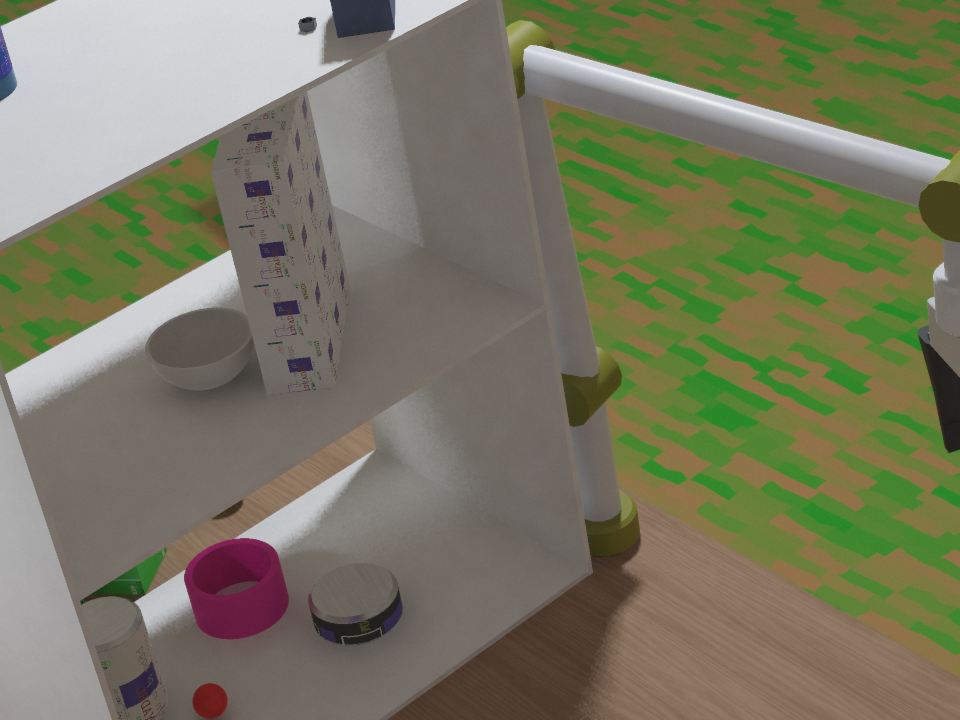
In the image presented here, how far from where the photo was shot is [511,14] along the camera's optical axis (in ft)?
16.834

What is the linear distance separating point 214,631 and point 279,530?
0.529 ft

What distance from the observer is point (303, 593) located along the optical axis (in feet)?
6.902

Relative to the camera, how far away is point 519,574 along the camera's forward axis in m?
2.078

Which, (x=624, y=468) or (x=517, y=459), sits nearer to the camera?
(x=517, y=459)

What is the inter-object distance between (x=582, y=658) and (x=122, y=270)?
2607 mm

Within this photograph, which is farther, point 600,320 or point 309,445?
point 600,320

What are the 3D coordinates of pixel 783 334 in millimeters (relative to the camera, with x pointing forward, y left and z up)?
(3867, -535, 45)

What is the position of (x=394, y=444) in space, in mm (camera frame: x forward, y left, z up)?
(2247, 88, -87)

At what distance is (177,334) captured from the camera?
1.903 meters

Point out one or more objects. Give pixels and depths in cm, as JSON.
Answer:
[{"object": "bowl", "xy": [201, 348], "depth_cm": 190.9}, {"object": "ball", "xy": [209, 700], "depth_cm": 195.6}]

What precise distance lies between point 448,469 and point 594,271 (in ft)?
6.525

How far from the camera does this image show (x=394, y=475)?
2239mm

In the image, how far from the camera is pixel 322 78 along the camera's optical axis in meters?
1.651

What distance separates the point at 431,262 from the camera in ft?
6.525

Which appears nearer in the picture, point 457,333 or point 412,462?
point 457,333

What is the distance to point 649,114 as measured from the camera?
1.763m

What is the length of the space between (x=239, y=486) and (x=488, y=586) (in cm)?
39.6
